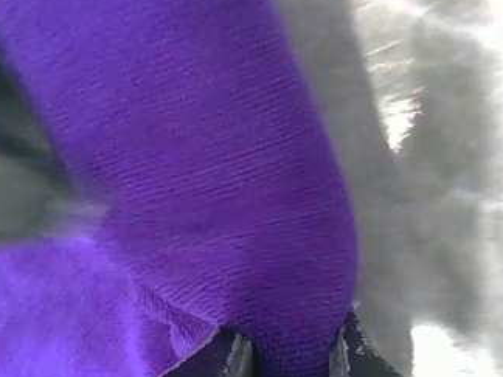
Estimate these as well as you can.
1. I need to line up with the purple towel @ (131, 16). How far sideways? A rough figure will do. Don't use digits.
Left by thirty millimetres.
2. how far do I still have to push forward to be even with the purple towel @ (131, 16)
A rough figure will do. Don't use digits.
Twenty-one millimetres.
